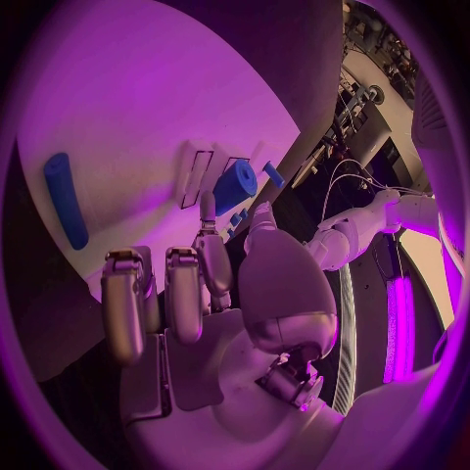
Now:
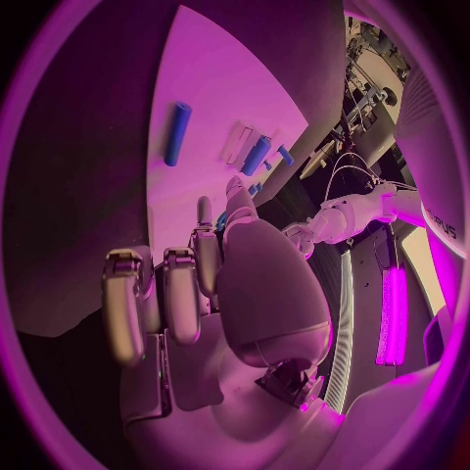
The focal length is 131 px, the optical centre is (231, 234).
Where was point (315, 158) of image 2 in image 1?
[306, 165]
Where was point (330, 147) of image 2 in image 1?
[321, 152]
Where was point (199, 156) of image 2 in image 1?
[133, 210]
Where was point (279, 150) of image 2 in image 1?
[265, 168]
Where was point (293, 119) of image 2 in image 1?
[281, 128]
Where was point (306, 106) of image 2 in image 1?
[298, 108]
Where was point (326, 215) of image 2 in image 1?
[326, 242]
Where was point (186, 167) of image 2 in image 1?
[120, 229]
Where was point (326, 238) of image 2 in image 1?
[327, 267]
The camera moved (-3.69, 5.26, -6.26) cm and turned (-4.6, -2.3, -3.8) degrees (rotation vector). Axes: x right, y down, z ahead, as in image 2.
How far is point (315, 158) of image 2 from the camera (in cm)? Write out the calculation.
In image 1: (306, 165)
Lens distortion: too large to triangulate
Depth ≈ 143.6 cm
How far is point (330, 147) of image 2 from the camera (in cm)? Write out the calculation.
In image 1: (321, 152)
Lens distortion: too large to triangulate
Depth ≈ 125.4 cm
